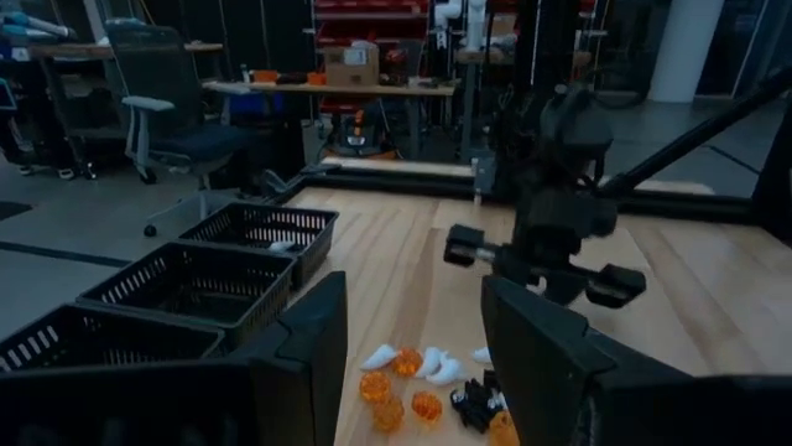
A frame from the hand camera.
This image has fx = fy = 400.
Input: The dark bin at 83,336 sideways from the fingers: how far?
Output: 269 millimetres to the left.
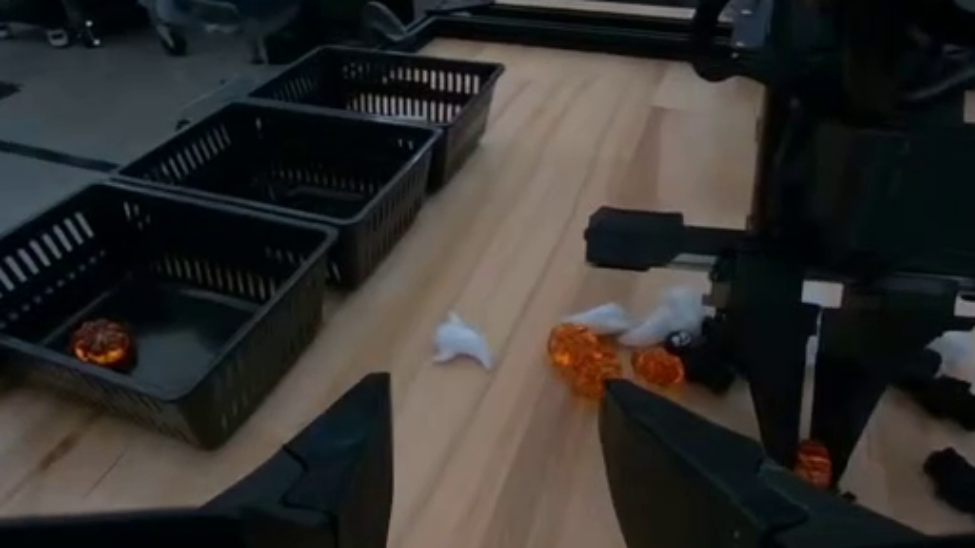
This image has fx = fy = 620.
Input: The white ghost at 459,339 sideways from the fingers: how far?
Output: 16 millimetres to the left.
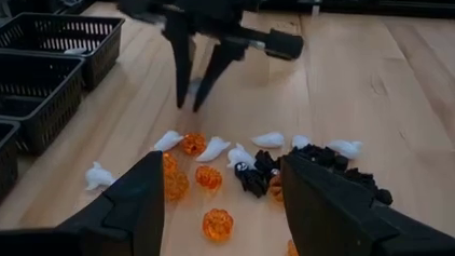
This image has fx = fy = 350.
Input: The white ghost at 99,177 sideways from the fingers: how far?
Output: 101 millimetres to the left.
